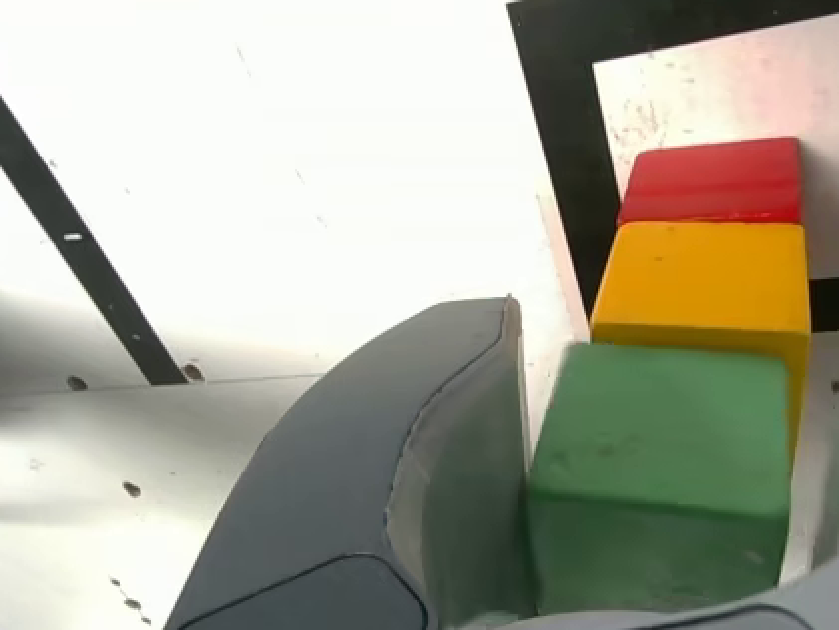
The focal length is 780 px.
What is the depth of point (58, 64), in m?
0.234
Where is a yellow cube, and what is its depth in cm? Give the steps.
Location: (684, 286)
Endpoints: (595, 312), (810, 337)
Span in pixels = sqrt((810 - 595)**2 + (337 - 312)**2) = 216 px
Real span ~ 3.9 cm
Depth = focal length * real span / span in pixels = 780 * 3.9 / 216 = 14.1 cm
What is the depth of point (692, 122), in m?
0.199
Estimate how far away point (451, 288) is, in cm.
25.1
